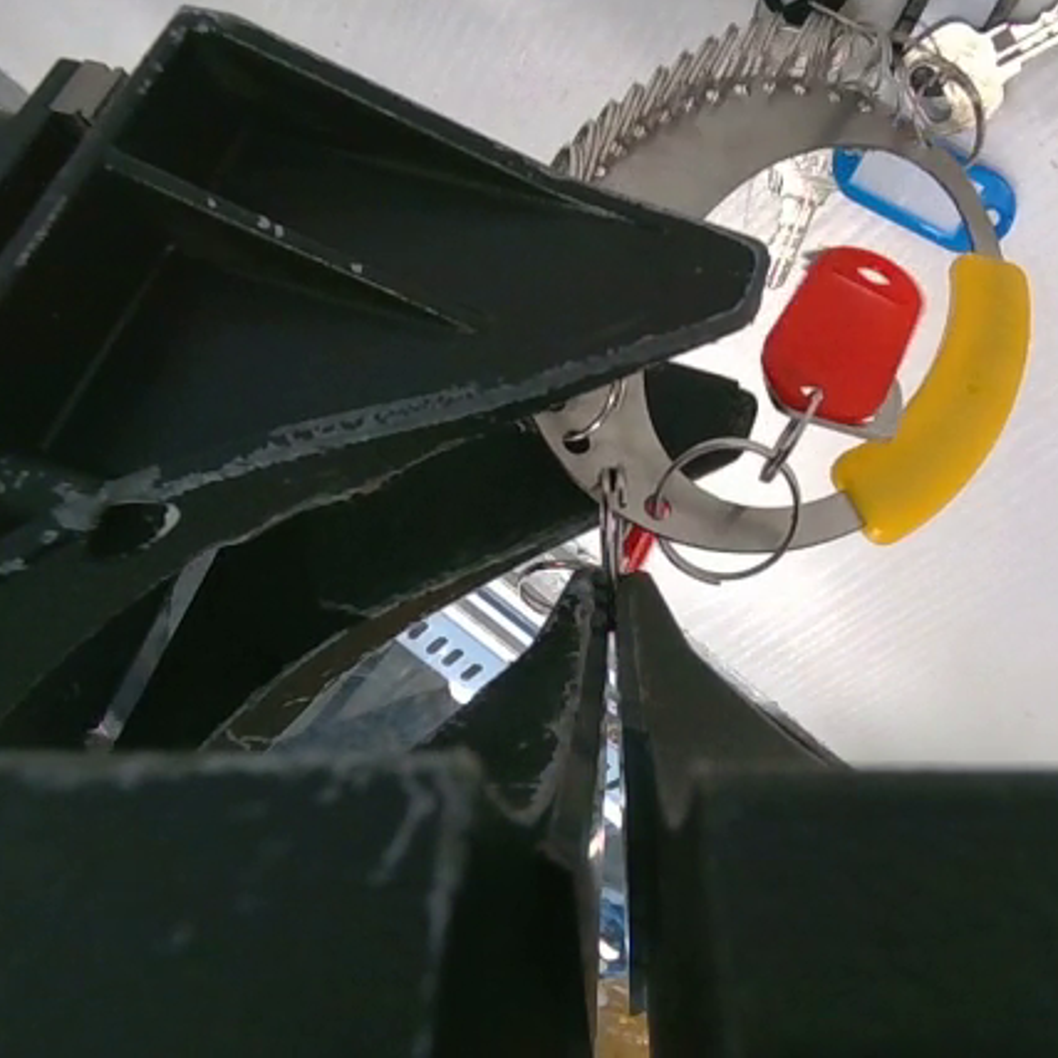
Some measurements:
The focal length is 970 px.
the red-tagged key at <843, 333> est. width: 2 cm.
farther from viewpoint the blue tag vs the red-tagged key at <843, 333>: The blue tag.
